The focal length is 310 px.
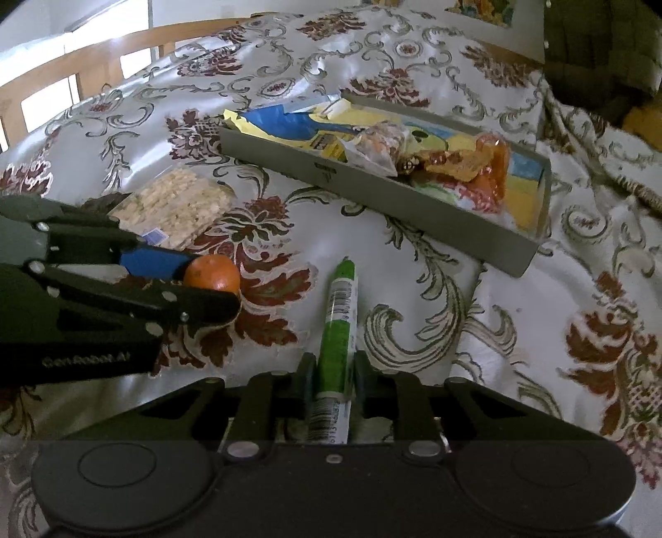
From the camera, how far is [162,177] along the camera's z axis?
0.235 metres

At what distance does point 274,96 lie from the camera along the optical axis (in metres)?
0.452

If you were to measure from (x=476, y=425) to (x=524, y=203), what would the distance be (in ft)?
0.993

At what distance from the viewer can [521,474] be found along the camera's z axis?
0.138ft

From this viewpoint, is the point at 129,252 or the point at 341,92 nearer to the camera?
the point at 129,252

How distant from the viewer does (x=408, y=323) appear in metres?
0.195

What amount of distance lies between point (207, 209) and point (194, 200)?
1.5cm

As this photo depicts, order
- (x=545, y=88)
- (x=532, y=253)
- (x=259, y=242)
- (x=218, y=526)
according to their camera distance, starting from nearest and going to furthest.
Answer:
(x=218, y=526) → (x=532, y=253) → (x=259, y=242) → (x=545, y=88)

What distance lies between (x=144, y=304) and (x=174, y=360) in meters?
0.068

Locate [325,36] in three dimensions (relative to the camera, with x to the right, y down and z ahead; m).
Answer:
(-0.023, -0.548, 0.518)

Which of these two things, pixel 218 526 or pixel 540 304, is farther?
pixel 540 304

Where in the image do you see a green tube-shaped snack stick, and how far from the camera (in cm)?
(338, 331), 14.8 cm

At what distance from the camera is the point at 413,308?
0.665 ft

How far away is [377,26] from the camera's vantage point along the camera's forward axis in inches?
20.71

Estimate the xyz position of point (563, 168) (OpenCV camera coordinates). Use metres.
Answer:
(0.326, -0.167, 0.329)

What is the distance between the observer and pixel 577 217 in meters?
0.260

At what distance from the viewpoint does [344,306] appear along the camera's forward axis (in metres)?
0.174

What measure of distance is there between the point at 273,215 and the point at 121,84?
18.89 inches
